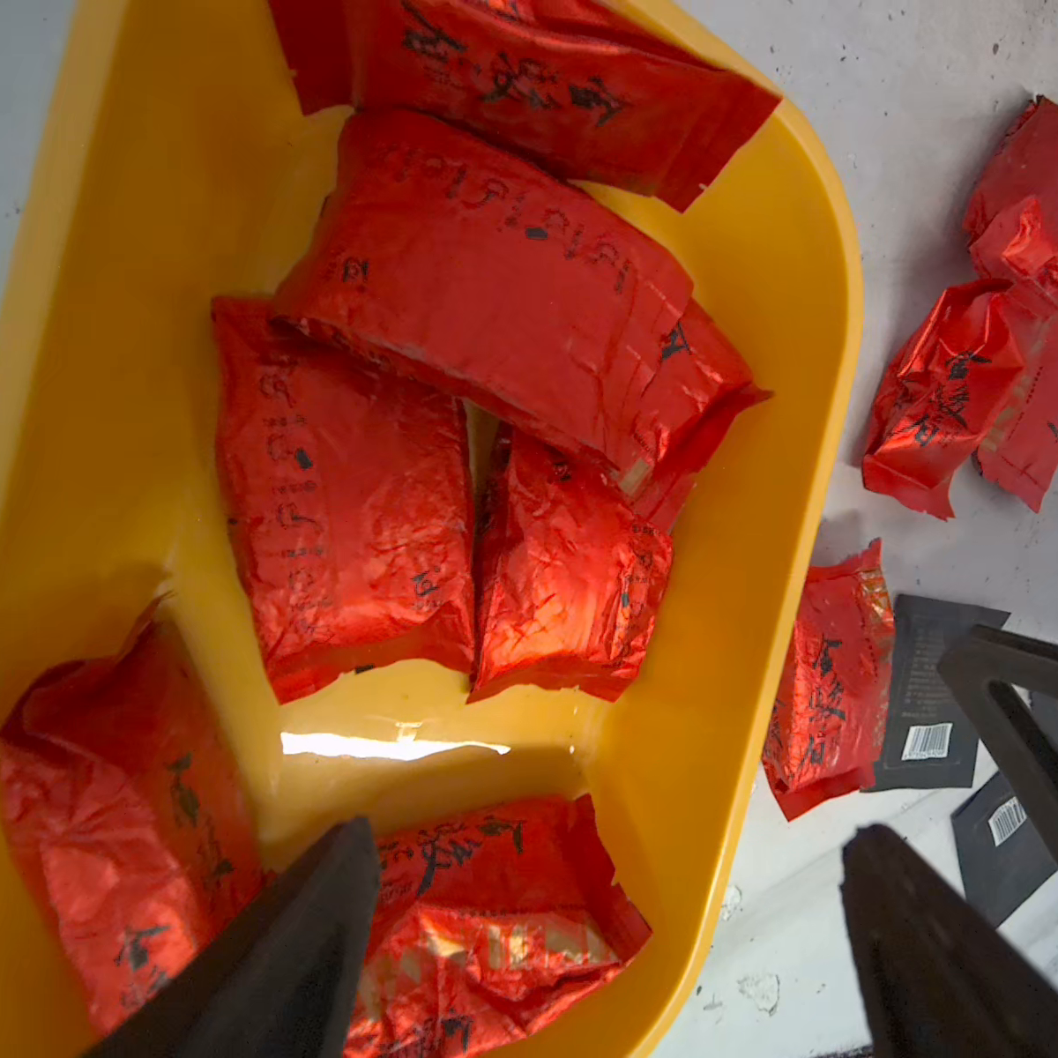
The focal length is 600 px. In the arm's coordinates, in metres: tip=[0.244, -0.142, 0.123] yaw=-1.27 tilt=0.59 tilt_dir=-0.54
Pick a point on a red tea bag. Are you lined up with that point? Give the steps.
Red tea bag: at (130, 831)
Where the gripper would land: (484, 682)
Gap right in the image ≈ -0.074 m
Gap up in the image ≈ -0.002 m
Image right, in the arm's axes = (cos(yaw), sin(yaw)) = (cos(-1.27), sin(-1.27)) = (0.296, -0.955)
Image up, in the arm's axes = (-sin(yaw), cos(yaw)) = (0.955, 0.296)
Move = gap right × image right + gap up × image up = -0.074 × (0.296, -0.955) + (-0.002) × (0.955, 0.296) = (-0.024, 0.070) m
New position = tip + move = (0.244, -0.142) + (-0.024, 0.070) = (0.220, -0.072) m
Distance to move = √((-0.024)² + 0.070²) = 0.074 m
Lined up (within 0.02 m)? 0.074 ≥ 0.02, so no
